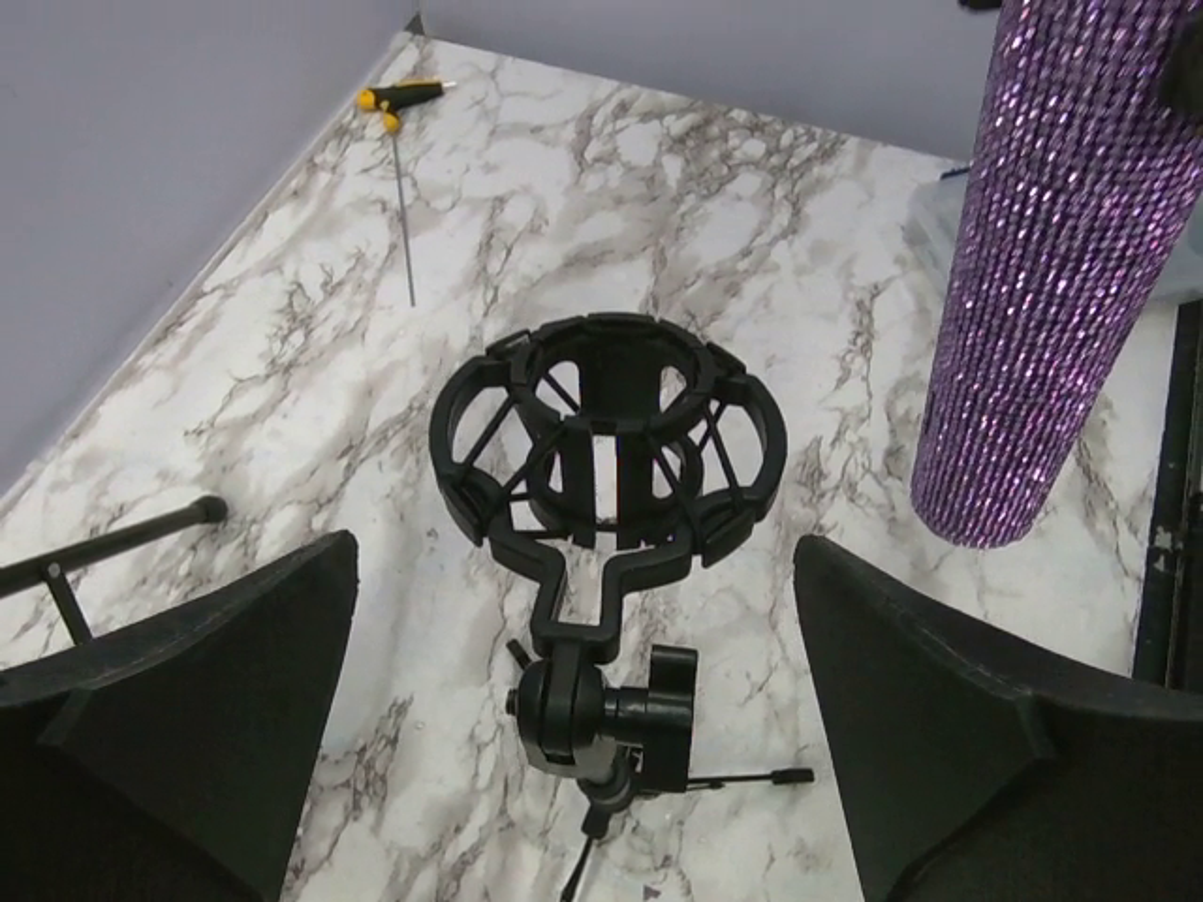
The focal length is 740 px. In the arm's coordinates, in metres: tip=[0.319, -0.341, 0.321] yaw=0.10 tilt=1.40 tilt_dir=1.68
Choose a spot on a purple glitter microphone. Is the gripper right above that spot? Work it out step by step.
Purple glitter microphone: pixel (1087, 164)
Going straight down, the gripper lands at: (632, 767)
Error right in the picture ≈ 0.092 m
Error up in the picture ≈ 0.046 m
Picture right, in the arm's axes = (cos(yaw), sin(yaw)) = (cos(0.10), sin(0.10)) = (0.995, 0.100)
Picture up, in the arm's axes = (-sin(yaw), cos(yaw)) = (-0.100, 0.995)
Move = error right * picture right + error up * picture up = 0.092 * (0.995, 0.100) + 0.046 * (-0.100, 0.995) = (0.087, 0.055) m
Goal = tip + move = (0.319, -0.341) + (0.087, 0.055) = (0.406, -0.286) m
Distance to move = sqrt(0.087^2 + 0.055^2) = 0.103 m
Lined up (within 0.02 m)? 0.103 >= 0.02, so no
